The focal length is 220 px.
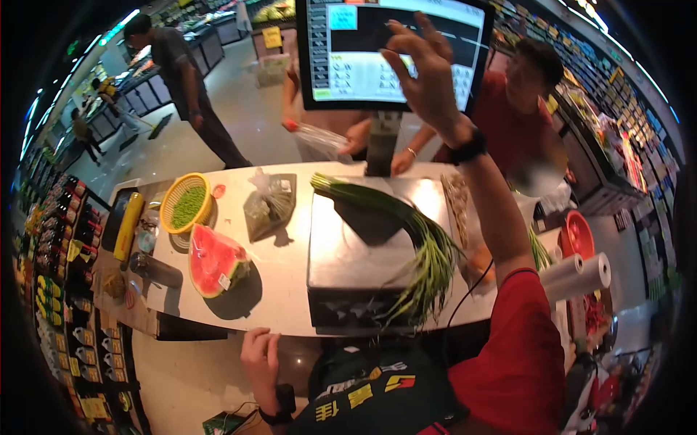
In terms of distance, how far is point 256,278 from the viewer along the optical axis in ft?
2.014

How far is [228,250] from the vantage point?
0.527 meters

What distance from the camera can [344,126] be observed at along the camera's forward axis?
0.796 meters

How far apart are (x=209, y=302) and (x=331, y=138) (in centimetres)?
72.3

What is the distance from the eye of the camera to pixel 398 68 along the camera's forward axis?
0.207m

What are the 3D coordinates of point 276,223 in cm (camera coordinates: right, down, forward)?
(-23.3, 0.3, 66.6)

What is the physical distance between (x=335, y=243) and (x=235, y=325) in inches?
16.52

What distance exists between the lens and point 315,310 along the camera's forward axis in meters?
0.511

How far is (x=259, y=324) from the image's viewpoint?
1.872 ft

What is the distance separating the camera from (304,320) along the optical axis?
1.908 feet

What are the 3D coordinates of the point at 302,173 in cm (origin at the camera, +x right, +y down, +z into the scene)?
(-18.0, -17.6, 78.3)

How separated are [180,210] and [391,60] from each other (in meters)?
0.860

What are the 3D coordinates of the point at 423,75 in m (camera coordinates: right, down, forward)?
(0.078, -0.159, 0.195)

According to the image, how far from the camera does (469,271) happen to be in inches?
24.44

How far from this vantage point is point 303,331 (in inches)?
22.47
